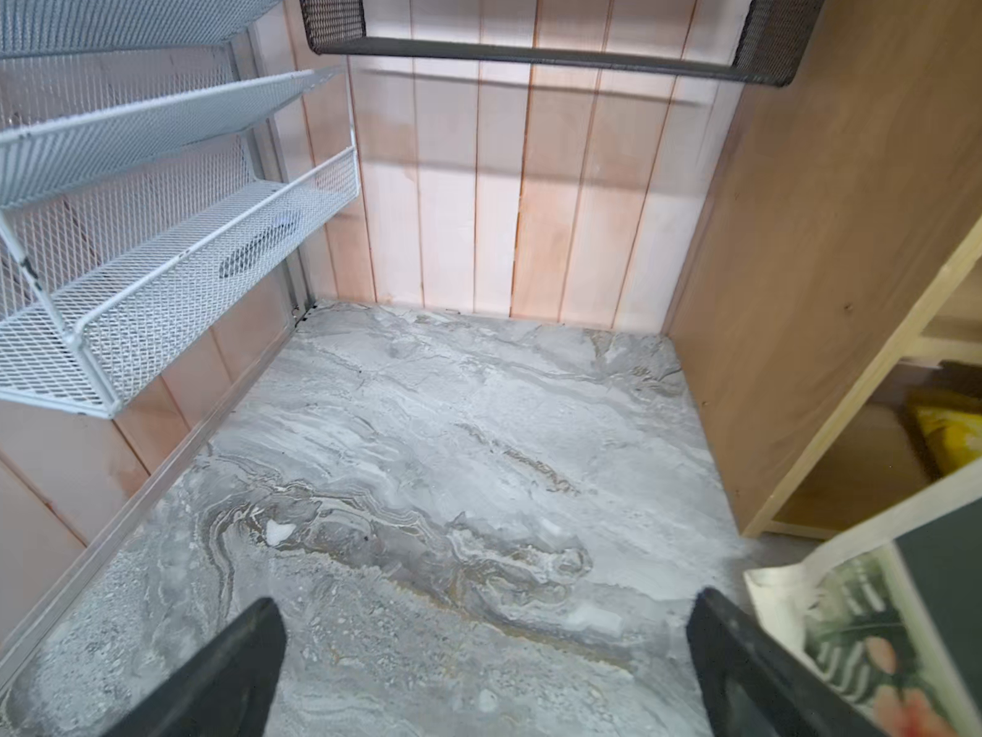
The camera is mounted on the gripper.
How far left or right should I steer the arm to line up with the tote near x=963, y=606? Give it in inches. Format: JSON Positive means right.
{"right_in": 7.6}

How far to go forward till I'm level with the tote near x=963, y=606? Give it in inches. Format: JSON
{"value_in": 1.8}

